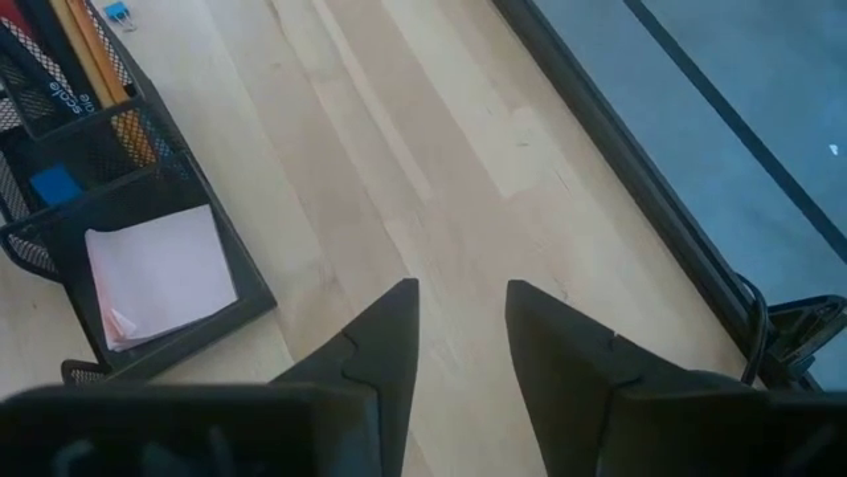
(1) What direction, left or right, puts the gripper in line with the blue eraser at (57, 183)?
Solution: left
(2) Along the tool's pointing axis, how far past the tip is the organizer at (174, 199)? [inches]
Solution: 6.8 in
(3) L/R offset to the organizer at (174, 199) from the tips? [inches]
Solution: left: 6.8 in
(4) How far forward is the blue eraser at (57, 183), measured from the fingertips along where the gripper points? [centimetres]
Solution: 16.7 cm
